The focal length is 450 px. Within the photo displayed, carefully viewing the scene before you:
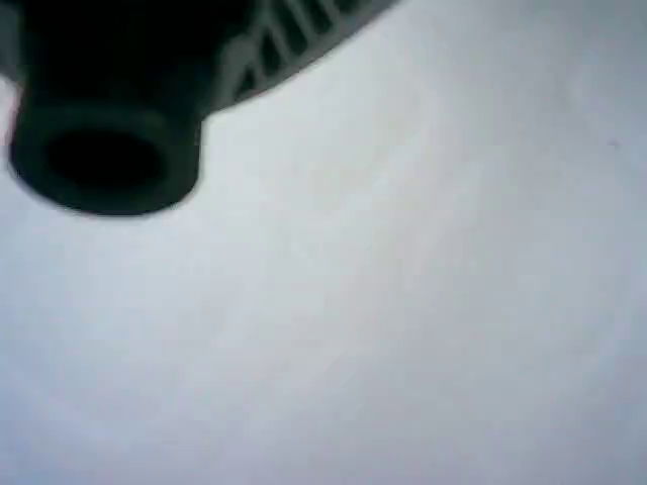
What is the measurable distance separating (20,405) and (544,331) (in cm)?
30.0

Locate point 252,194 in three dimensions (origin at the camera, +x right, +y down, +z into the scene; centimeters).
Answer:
(-4.4, -2.6, 24.2)

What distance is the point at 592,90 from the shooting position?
247 millimetres

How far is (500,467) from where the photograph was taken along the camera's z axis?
0.932 ft

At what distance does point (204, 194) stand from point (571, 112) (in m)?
0.20

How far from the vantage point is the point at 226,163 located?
0.24 meters

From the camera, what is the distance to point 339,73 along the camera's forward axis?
0.769ft

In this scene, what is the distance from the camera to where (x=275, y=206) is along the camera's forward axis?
24.4cm

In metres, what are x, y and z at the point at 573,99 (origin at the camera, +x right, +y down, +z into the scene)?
(0.129, -0.078, 0.247)

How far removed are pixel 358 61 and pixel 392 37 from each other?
0.069 feet

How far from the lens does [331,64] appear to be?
9.19 inches

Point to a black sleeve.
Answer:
(101, 152)

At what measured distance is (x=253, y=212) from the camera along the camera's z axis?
0.24 meters

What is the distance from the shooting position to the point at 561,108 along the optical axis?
24.8 cm

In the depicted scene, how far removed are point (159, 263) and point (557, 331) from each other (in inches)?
9.11
